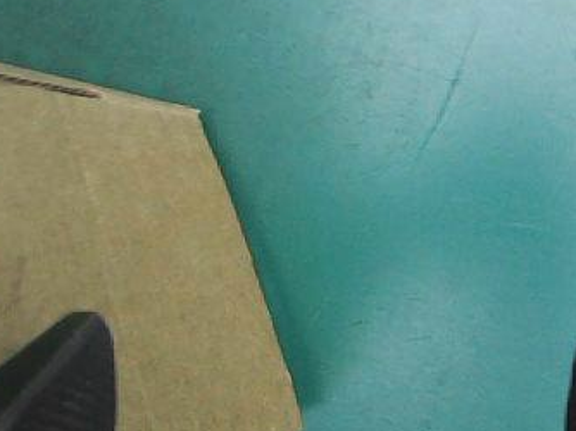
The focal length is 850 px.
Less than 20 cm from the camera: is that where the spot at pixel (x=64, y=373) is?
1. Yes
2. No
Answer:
1
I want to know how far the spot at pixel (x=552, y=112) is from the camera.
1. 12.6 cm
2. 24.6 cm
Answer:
2
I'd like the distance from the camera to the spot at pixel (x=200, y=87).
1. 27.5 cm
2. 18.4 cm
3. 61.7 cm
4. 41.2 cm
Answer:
1
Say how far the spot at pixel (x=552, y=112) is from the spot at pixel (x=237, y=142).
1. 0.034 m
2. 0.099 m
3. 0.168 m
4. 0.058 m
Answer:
2
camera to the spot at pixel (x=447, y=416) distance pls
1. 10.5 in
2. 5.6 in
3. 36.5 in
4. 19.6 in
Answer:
1
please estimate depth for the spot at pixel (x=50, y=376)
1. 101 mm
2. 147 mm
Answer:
1
